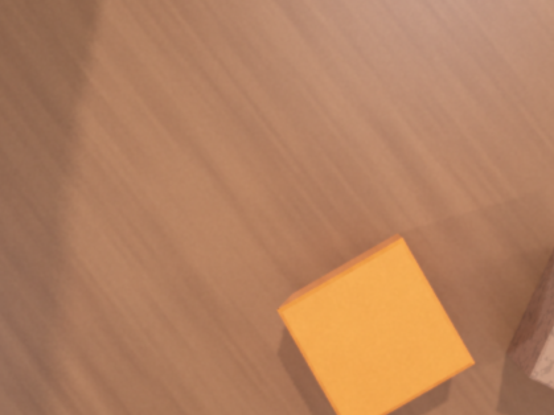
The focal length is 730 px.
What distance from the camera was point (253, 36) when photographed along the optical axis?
0.301 metres

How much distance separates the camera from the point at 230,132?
0.303m

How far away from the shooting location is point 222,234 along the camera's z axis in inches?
11.92

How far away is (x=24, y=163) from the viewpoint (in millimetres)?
314

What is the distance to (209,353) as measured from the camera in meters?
0.303

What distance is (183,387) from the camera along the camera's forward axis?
305 millimetres

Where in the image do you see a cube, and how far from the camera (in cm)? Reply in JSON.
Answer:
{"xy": [374, 333], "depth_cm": 24.6}
